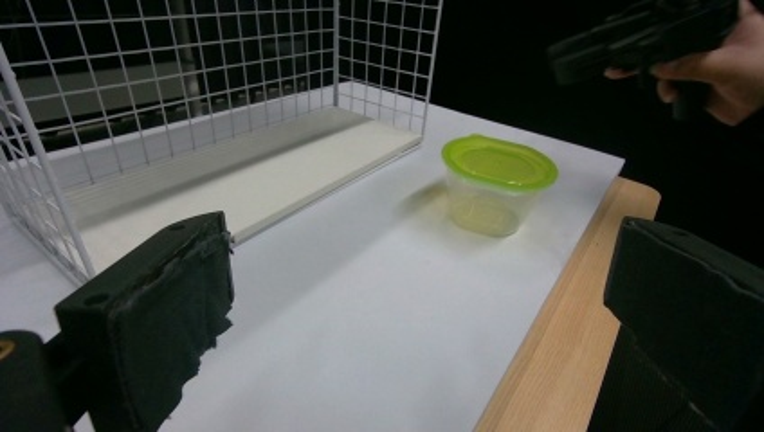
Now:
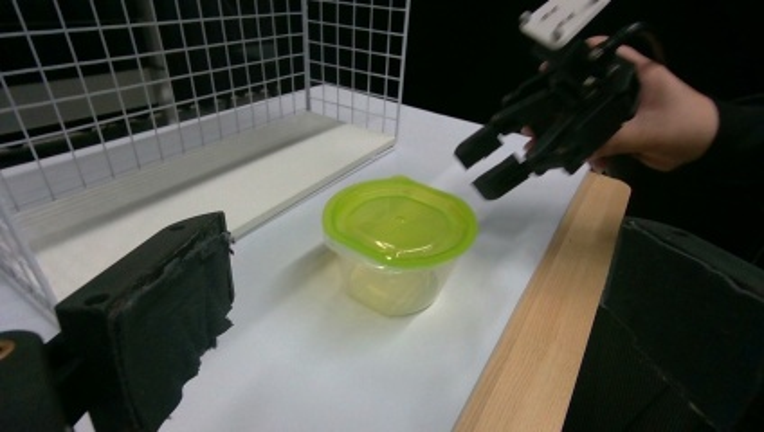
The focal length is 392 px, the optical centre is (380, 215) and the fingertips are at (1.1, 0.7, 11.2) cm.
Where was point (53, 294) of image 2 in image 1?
[94, 272]
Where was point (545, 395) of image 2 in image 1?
[569, 397]
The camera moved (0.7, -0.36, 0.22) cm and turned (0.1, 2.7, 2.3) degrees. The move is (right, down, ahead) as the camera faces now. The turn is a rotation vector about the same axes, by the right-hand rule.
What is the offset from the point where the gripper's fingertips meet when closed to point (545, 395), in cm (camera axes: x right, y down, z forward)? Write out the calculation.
Match in image 1: (569, 397)
Lens distortion: small
Corrected for the turn = (569, 397) rotated by (-0.1, -2.7, -2.3) degrees = (554, 387)
Parallax in x = 554 − 545 = 9 px, too small to triangulate
Estimated depth ≈ 25.1 cm
Right of the camera ≈ 10.7 cm
Down from the camera ≈ 11.7 cm
From the fingertips = (right, down, depth) − fingertips = (10.7, 11.7, 25.1) − (1.1, 0.7, 11.2) = (9.6, 11.0, 13.9) cm
Between the fingers? no
